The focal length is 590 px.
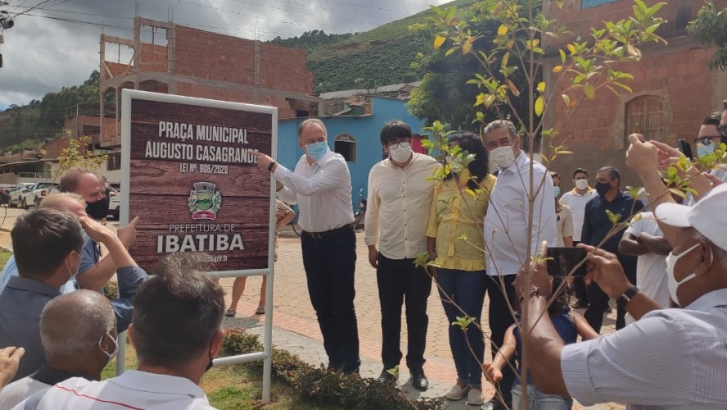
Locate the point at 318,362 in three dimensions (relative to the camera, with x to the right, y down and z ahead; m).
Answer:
(-0.40, 1.39, 5.23)

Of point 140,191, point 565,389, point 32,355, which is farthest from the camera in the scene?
point 140,191

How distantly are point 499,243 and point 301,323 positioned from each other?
3.59 metres

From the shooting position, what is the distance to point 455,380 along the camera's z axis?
4750 mm

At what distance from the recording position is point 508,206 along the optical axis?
3.90 m

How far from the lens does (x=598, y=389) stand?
60.4 inches

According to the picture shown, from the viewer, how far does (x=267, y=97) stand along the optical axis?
33.4 m

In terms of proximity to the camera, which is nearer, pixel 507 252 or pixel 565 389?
pixel 565 389

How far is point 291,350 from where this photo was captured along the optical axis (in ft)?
18.5

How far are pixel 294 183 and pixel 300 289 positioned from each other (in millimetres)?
5499

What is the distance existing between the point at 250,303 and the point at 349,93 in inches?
2083

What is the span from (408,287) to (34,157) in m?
67.3

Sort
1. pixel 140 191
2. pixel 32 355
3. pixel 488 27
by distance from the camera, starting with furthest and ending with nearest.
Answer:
1. pixel 488 27
2. pixel 140 191
3. pixel 32 355

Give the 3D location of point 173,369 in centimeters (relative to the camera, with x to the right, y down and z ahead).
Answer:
(-50, 43, 157)

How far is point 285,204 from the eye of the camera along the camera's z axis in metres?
7.50

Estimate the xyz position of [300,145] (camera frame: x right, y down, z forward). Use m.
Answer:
(-0.49, -0.46, 4.62)

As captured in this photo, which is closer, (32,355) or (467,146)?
(32,355)

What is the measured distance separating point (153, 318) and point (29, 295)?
3.30ft

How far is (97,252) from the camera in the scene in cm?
331

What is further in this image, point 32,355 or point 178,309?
point 32,355

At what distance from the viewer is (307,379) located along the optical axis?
425 cm

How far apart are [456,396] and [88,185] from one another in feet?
9.08

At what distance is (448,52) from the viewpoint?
219cm
